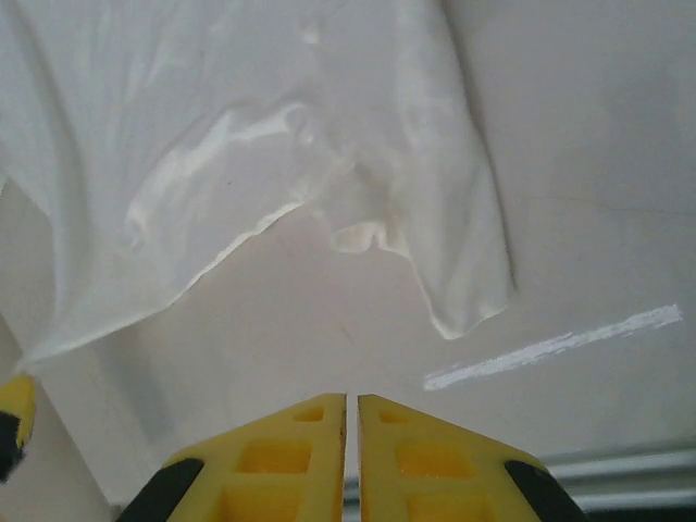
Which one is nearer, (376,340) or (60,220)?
(376,340)

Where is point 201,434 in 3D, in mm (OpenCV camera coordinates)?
(-165, 199, 487)

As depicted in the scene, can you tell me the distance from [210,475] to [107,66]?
0.426 metres

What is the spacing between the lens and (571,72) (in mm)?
199

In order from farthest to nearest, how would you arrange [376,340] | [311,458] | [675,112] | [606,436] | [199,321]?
1. [199,321]
2. [376,340]
3. [606,436]
4. [675,112]
5. [311,458]

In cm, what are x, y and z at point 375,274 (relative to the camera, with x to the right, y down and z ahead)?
(2.0, 0.9, 29.3)

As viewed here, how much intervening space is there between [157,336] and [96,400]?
25.1cm

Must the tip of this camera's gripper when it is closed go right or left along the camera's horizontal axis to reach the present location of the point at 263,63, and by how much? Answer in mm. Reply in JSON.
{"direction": "left", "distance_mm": 57}

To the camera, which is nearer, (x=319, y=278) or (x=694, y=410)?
(x=694, y=410)

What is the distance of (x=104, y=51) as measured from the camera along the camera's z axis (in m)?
0.375

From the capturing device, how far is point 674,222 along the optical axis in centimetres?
19.6

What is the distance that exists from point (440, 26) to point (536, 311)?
0.539ft

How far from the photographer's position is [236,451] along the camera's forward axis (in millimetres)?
66

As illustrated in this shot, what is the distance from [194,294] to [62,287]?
10.88 inches

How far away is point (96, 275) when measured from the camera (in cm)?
50.3

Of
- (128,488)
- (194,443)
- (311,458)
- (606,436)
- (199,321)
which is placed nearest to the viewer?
(311,458)

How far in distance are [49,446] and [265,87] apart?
786 mm

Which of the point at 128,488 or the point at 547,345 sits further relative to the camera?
the point at 128,488

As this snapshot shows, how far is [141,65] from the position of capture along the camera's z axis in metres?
0.354

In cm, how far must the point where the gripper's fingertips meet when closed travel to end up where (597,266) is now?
18.1

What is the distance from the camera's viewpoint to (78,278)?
0.531 metres

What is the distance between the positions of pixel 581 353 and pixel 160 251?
36.6cm

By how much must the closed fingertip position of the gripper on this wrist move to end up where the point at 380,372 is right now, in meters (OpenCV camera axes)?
(0.024, 0.049, 0.223)

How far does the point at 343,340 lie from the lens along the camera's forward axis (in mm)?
328

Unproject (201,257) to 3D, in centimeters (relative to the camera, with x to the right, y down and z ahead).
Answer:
(-13.0, -0.4, 38.5)

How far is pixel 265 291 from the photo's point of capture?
1.168 ft

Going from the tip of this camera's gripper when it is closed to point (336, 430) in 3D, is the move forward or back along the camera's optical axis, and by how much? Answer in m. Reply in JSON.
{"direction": "back", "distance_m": 0.021}
